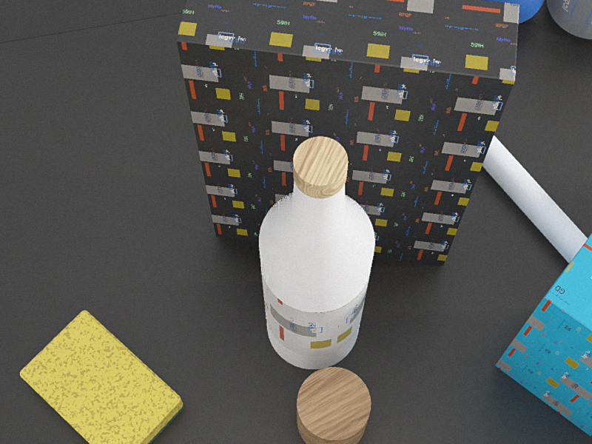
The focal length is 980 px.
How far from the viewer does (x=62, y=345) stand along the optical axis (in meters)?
0.775

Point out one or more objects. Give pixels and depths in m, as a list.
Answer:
- sponge (101,385): 0.762 m
- bottle (315,260): 0.604 m

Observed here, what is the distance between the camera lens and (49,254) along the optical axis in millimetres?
836

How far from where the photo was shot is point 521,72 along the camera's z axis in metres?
0.907

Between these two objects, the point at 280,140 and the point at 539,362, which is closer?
the point at 280,140

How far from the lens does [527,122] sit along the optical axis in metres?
0.886

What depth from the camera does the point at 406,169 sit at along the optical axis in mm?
675

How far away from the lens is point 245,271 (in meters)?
0.830

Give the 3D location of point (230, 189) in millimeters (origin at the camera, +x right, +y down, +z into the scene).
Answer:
(-50, -25, 748)

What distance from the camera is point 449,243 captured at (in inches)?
30.91

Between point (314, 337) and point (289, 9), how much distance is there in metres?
0.250

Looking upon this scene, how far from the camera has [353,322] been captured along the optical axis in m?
0.721

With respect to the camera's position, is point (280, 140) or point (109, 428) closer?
point (280, 140)

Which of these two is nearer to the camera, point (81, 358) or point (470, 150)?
point (470, 150)

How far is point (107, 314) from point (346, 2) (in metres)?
0.367

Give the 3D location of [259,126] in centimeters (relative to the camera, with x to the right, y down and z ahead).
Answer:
(-2.4, -6.4, 64.8)

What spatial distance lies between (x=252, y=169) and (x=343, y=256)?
0.437 feet

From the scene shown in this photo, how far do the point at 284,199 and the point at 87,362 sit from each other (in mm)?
246
